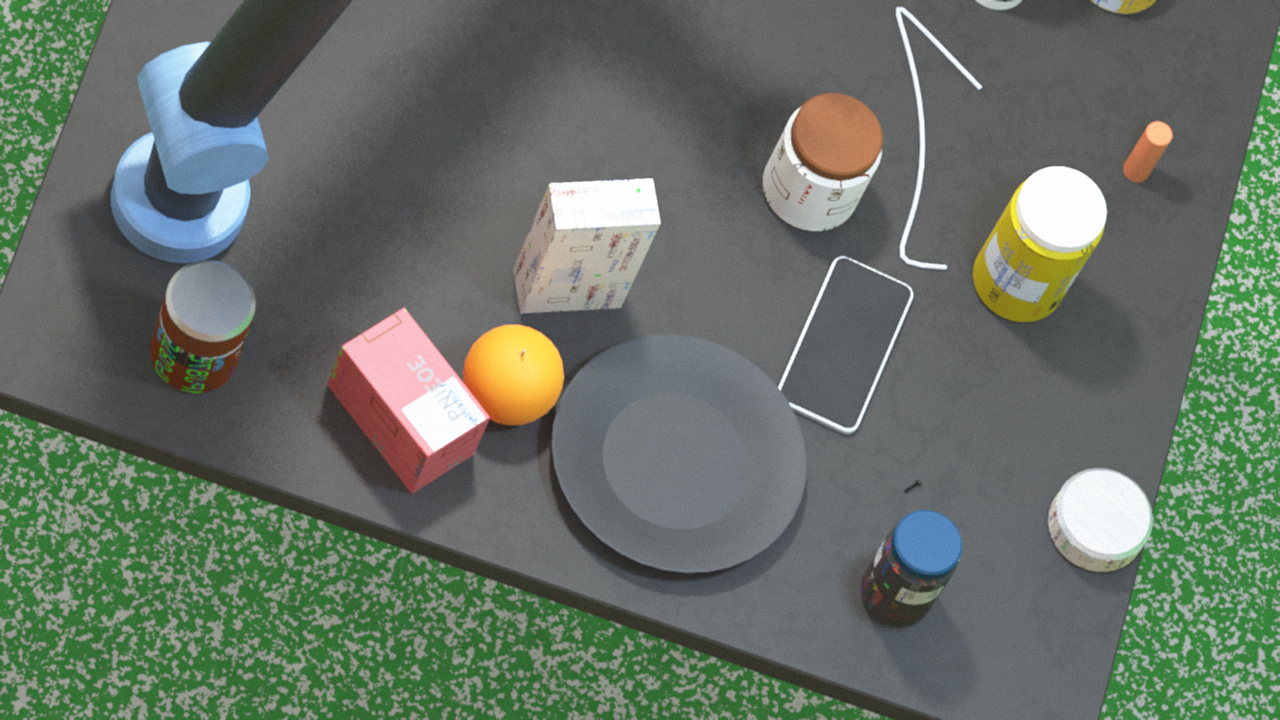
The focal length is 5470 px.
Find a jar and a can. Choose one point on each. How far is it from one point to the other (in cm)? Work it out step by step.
Jar: at (1040, 244), depth ≈ 462.8 cm
Can: at (202, 326), depth ≈ 446.5 cm
Gap across the image ≈ 70.0 cm
Depth gap = 462.8 - 446.5 = 16.3 cm
Total distance = sqrt(gap across the image^2 + depth gap^2) = sqrt(70.0^2 + 16.3^2) = 71.9 cm
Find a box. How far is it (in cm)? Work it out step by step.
Position in the image: (408, 400)
Edge pixels: (358, 336), (457, 464)
Size in the image = sqrt((457 - 358)^2 + (464 - 336)^2) = 162 px
Real size ≈ 13.6 cm
Depth = focal length * real size / size in the image = 5470 * 13.6 / 162 = 459.2 cm
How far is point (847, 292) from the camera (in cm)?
472.0
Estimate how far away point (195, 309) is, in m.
4.470
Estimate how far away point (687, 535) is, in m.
4.591
